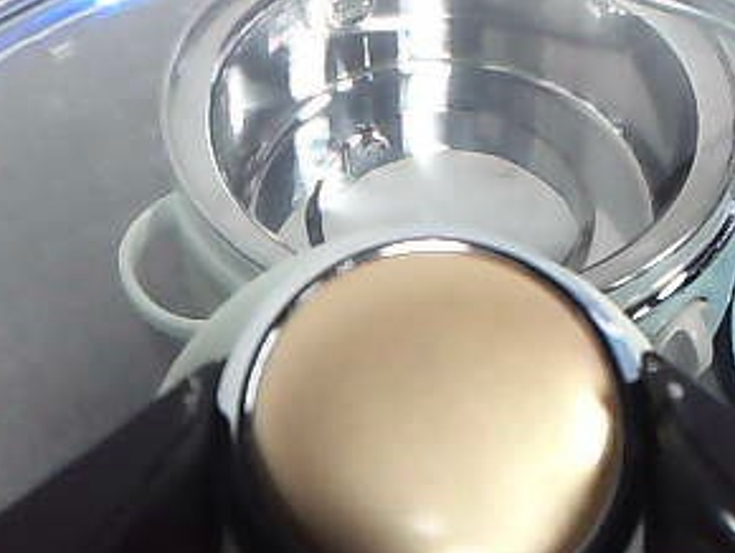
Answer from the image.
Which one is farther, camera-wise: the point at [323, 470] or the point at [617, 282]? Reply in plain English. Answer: The point at [617, 282] lies farther out.
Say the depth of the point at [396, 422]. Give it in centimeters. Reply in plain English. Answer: It's about 11.0 centimeters away.
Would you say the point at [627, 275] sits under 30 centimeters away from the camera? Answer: No
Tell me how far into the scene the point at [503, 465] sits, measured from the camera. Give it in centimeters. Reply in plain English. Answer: 10.8 centimeters, roughly.
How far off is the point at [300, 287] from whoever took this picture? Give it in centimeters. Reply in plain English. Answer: About 11.9 centimeters.
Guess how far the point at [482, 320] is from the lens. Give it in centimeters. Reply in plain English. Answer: About 11.5 centimeters.
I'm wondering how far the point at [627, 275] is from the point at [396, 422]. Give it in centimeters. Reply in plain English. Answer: ~30.8 centimeters
